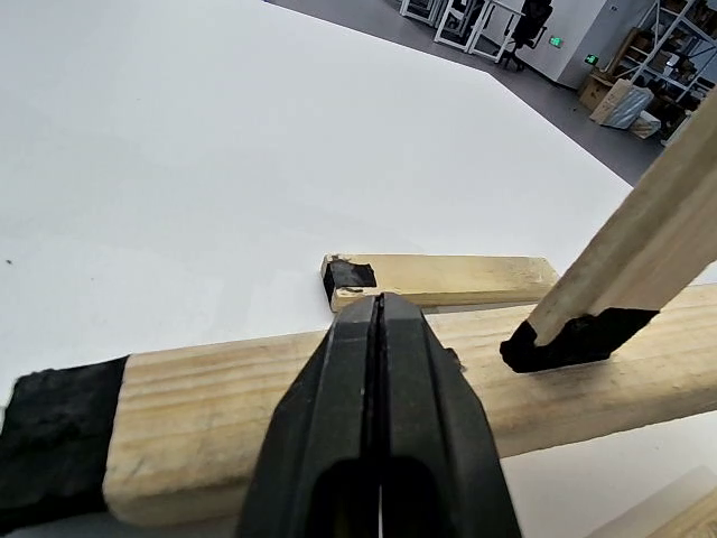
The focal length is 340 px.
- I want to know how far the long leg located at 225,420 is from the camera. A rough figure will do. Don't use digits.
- seventy-four millimetres
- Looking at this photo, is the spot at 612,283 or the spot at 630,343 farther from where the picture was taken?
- the spot at 630,343
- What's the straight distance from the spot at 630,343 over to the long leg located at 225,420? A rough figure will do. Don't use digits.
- one hundred fifteen millimetres
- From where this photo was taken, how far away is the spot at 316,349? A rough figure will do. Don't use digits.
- eighty-four millimetres
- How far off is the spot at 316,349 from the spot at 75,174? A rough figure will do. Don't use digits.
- one hundred fifty-three millimetres
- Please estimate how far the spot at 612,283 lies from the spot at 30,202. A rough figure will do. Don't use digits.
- one hundred ninety-nine millimetres
